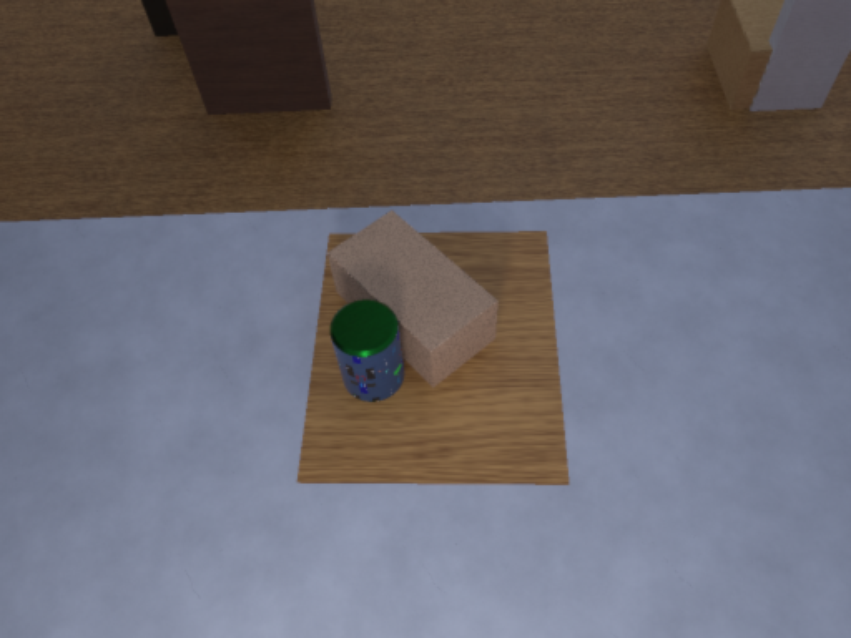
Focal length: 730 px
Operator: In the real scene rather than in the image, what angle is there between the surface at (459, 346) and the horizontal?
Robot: 90 degrees
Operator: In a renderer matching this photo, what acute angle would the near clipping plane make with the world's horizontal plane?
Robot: 34 degrees
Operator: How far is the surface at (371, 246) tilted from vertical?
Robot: 90 degrees
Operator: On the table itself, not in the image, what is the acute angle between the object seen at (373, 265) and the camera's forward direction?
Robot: 37 degrees
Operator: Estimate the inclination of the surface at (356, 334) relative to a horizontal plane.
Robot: 0 degrees
